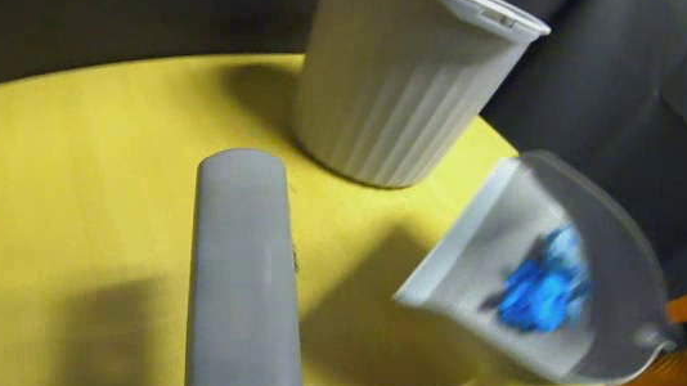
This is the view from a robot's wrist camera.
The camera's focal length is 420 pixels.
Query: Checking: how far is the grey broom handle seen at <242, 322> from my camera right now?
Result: roughly 110 millimetres
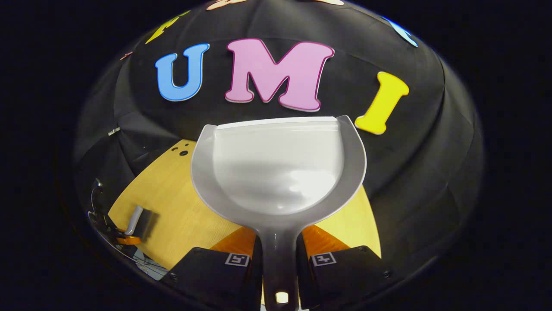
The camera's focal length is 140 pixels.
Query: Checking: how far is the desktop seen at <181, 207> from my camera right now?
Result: roughly 262 millimetres
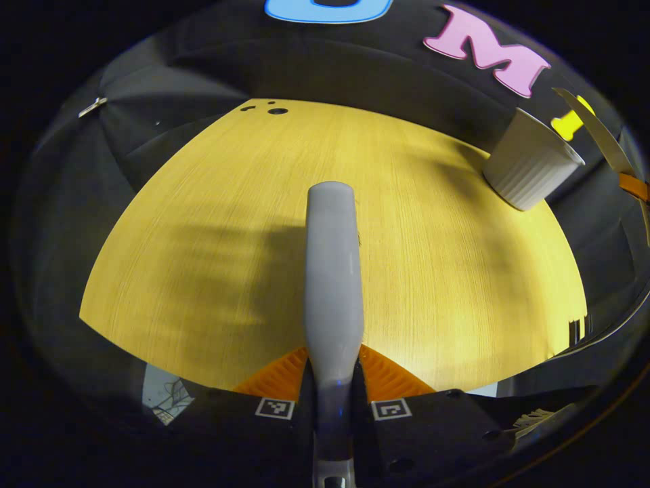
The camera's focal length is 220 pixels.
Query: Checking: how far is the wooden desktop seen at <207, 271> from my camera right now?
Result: roughly 214 millimetres
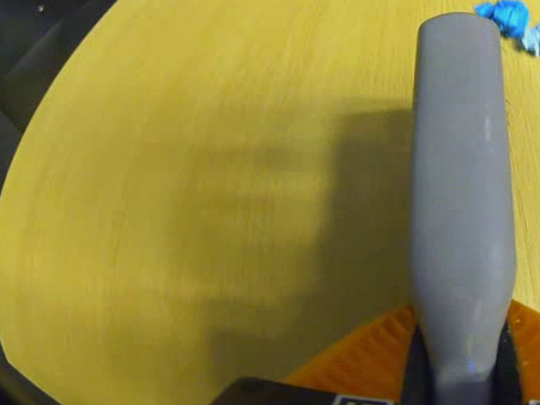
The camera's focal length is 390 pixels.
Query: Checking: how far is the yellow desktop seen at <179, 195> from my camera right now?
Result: roughly 273 millimetres
